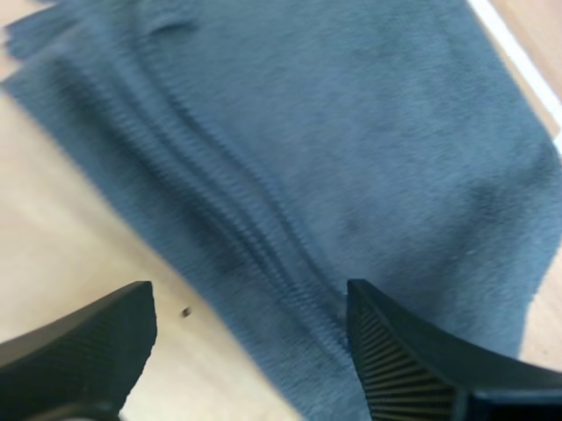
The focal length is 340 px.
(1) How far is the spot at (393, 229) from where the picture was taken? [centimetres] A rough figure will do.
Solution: 15 centimetres or so.
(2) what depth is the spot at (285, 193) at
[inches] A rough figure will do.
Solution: Approximately 5 inches.
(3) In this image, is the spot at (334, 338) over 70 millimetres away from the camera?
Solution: Yes.
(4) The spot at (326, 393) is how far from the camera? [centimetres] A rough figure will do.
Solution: That's 14 centimetres.
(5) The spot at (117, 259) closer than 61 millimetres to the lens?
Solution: No.
